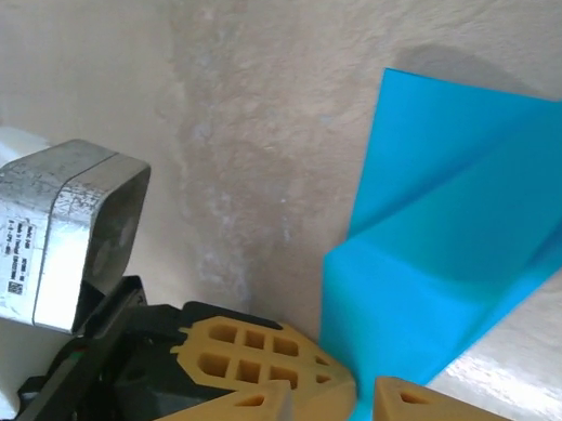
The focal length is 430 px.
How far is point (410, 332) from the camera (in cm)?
13.6
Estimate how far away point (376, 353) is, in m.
0.148
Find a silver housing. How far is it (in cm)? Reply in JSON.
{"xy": [63, 229], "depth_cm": 10.3}
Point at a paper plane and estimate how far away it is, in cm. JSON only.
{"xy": [474, 235], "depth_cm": 11.4}
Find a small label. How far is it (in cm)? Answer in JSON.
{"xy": [20, 257], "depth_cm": 10.5}
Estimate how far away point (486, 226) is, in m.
0.111
